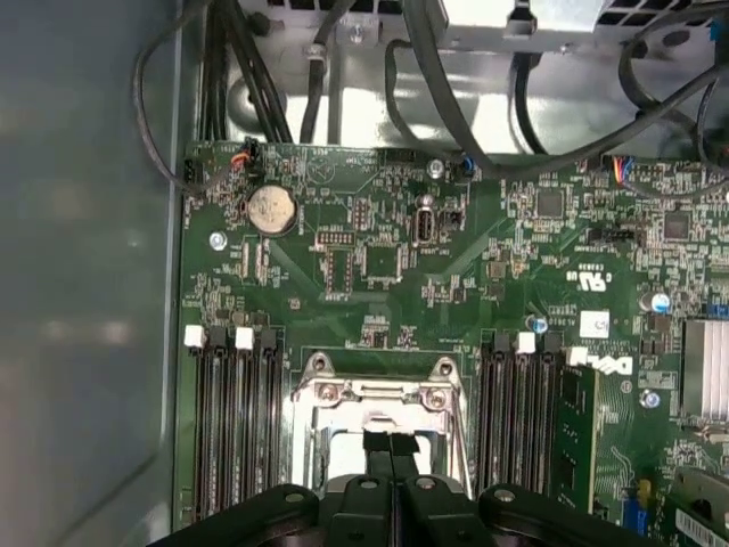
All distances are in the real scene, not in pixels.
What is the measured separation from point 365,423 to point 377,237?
0.08 metres

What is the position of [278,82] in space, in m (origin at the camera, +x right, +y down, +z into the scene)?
(-0.041, -0.095, 0.217)

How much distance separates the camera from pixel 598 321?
202 mm

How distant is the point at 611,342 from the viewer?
0.20m

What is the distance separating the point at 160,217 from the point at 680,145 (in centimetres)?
24.2

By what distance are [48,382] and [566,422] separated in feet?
0.61

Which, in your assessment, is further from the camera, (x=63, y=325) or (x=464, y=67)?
(x=464, y=67)

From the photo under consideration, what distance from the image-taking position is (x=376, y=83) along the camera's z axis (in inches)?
8.45

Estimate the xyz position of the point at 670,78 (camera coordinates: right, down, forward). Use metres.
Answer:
(0.150, -0.098, 0.217)

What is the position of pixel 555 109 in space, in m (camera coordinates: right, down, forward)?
(0.093, -0.082, 0.215)

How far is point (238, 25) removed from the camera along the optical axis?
0.665 feet

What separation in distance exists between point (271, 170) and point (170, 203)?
1.79 inches

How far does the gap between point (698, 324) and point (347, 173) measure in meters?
0.17

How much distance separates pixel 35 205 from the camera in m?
0.11

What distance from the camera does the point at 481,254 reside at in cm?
20.2

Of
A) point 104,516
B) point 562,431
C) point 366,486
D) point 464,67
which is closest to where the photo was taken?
point 366,486

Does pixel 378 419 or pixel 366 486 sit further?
pixel 378 419

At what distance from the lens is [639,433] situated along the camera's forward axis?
203 millimetres

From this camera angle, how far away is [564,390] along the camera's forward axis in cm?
19.0

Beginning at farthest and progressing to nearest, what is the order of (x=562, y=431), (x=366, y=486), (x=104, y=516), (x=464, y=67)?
(x=464, y=67), (x=562, y=431), (x=104, y=516), (x=366, y=486)

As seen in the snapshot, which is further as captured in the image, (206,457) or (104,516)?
(206,457)

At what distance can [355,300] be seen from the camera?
0.20m

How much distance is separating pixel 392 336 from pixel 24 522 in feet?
0.45
